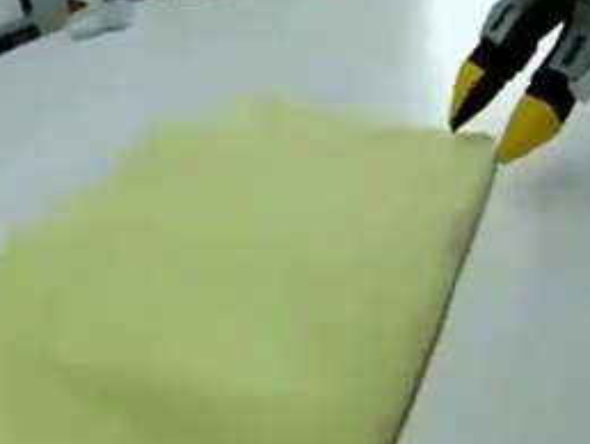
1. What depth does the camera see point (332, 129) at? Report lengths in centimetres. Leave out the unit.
34.7
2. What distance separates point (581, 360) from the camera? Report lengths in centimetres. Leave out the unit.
17.9
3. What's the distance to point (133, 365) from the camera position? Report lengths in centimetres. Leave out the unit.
16.9
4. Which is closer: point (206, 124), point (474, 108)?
point (474, 108)
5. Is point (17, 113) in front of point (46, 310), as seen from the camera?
no
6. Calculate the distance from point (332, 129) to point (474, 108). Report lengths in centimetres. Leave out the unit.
10.2
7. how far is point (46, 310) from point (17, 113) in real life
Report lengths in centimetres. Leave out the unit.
36.2
